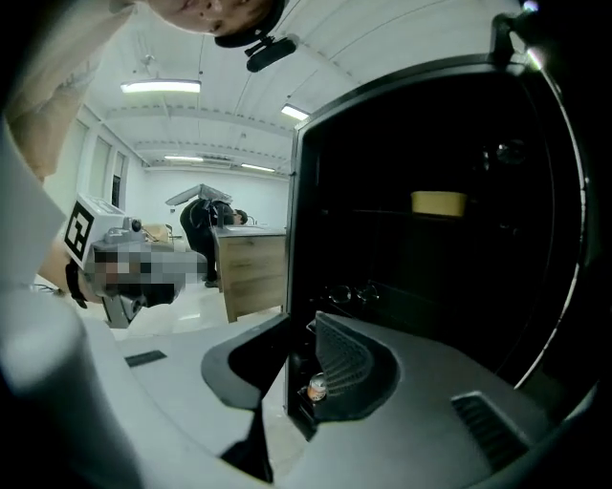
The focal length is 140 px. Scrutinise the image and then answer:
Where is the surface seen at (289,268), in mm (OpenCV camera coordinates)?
(-33, 61, 306)

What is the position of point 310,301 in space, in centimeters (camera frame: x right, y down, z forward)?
(1.3, 14.8, 33.7)

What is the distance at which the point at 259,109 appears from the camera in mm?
2175

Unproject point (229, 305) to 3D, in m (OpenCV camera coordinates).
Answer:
(-0.468, 0.405, 0.805)

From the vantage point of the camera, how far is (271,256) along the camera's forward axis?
3.093ft

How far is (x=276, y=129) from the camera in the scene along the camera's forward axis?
2.865 m

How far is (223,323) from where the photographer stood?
1029 millimetres

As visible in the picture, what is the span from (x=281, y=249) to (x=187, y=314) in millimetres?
1086

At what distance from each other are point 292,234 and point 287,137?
372.3cm

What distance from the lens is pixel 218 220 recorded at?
108.5 centimetres

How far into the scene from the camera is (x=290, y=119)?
2552 millimetres

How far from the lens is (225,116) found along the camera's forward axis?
2233 millimetres

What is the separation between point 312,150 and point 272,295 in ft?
3.152

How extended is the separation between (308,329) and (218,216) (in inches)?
44.00

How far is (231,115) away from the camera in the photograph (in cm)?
228.3

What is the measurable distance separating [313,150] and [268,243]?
713 millimetres

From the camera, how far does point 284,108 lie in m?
1.794
